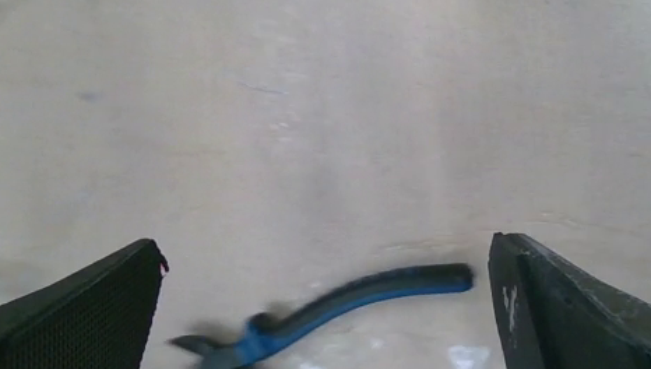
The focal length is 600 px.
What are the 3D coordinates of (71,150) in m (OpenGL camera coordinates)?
(-0.138, 0.019, -0.336)

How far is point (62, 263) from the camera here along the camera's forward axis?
1.111 feet

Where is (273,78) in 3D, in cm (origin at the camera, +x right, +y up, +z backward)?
(-2.5, 5.2, -29.5)

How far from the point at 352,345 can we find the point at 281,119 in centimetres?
11.2

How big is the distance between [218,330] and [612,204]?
194 millimetres

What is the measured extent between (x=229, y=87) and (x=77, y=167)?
3.94 inches

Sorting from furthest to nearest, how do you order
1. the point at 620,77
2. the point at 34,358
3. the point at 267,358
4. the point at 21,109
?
1. the point at 21,109
2. the point at 267,358
3. the point at 620,77
4. the point at 34,358

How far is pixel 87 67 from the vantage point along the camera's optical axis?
0.33m

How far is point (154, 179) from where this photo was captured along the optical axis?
318mm

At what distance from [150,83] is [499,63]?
17.9 cm

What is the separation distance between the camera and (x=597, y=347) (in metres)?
0.09

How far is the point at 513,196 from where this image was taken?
257 mm

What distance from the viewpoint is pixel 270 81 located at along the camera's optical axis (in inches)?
11.61

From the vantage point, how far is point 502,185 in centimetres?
25.9

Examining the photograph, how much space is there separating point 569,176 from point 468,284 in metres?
0.06

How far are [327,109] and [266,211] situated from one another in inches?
2.29

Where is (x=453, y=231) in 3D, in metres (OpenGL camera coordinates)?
(0.057, -0.021, -0.266)

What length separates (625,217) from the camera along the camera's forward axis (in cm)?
24.2

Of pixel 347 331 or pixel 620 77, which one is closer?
pixel 620 77

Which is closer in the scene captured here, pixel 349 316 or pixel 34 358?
pixel 34 358

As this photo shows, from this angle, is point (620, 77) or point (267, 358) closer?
point (620, 77)

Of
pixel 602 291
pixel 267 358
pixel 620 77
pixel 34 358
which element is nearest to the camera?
pixel 34 358

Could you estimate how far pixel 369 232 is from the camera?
27.9cm
